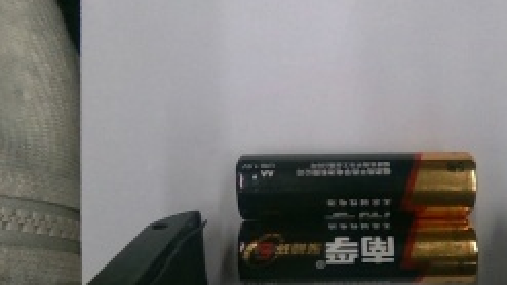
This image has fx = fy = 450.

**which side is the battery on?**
right

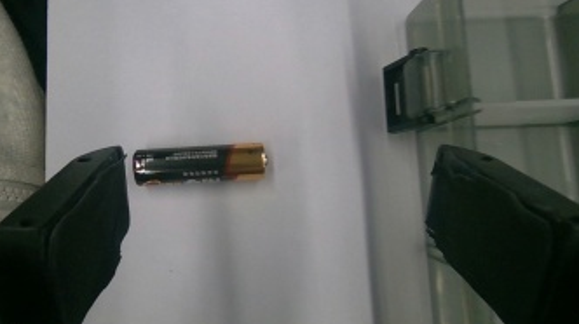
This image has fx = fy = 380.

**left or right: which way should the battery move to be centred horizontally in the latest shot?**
right

